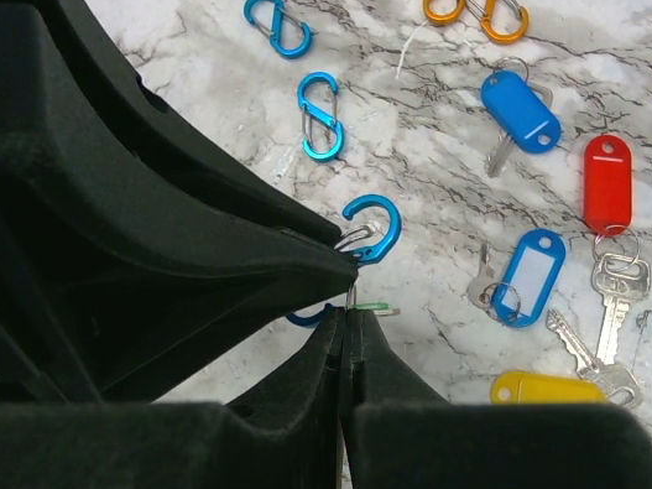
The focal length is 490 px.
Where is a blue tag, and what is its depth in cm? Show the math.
Pixel: (526, 285)
Endpoints: (507, 324), (552, 232)
Size in pixels = sqrt((552 - 507)^2 + (324 - 232)^2) = 102 px
Actual size: about 4.9 cm
Distance = focal length * actual size / size in pixels = 490 * 4.9 / 102 = 23.5 cm
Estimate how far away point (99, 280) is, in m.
0.079
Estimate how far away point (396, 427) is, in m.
0.033
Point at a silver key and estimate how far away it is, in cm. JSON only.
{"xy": [620, 279], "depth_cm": 22.0}
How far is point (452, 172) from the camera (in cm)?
24.6
